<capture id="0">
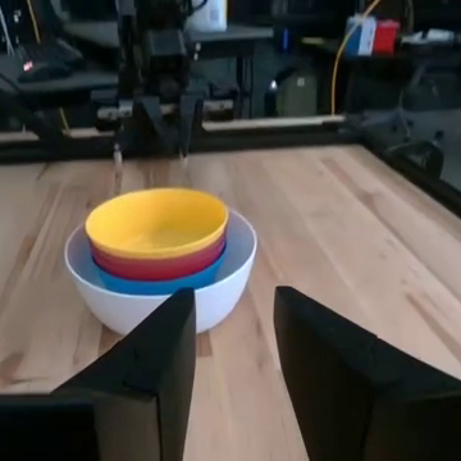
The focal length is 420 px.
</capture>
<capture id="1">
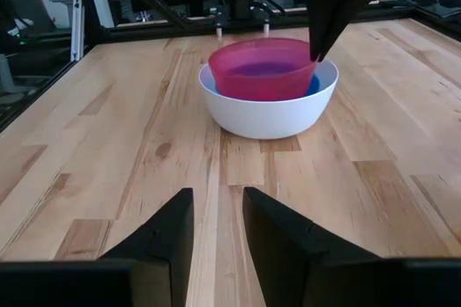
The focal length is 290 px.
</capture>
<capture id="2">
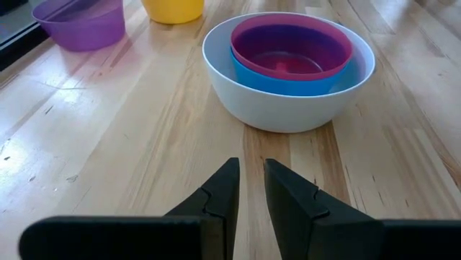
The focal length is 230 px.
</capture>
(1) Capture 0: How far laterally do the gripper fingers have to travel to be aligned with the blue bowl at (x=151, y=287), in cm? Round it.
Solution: 5 centimetres left
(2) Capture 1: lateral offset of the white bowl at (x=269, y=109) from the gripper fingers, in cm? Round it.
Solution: 7 centimetres right
